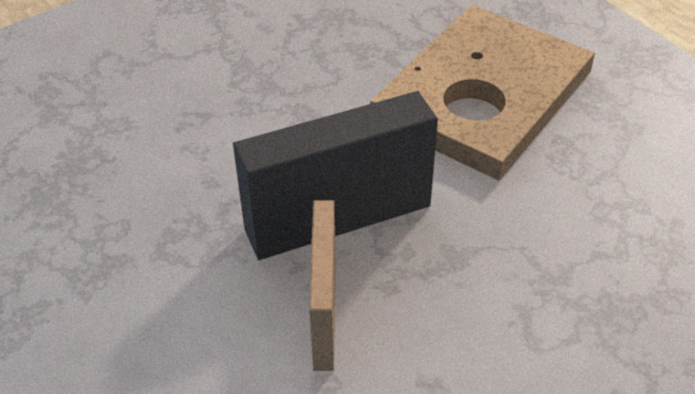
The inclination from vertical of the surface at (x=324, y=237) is 90 degrees.
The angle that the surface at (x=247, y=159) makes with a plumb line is 89 degrees.
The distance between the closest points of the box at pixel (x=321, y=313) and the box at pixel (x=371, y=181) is 1.5 cm.
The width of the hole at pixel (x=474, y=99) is 4.2 cm.
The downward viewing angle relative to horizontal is 47 degrees.
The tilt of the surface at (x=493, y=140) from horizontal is 0 degrees.
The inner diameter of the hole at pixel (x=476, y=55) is 0.9 cm.
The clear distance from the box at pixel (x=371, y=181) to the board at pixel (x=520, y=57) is 3.1 cm.
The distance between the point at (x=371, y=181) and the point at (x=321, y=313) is 10.8 cm.
